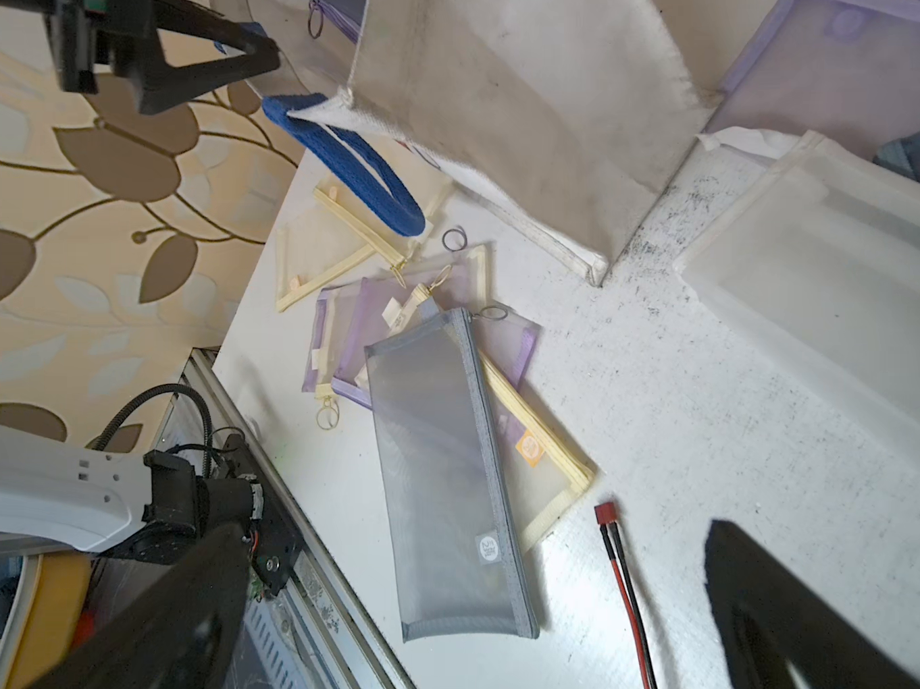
Query: How far should the end effector advance along its axis to be level with the grey pouch near 463,590 in m?
Result: 0.16 metres
Query: by how far is the grey pouch near 463,590 above or below the gripper axis in the wrist cam image
(in m)
Result: down: 0.26 metres
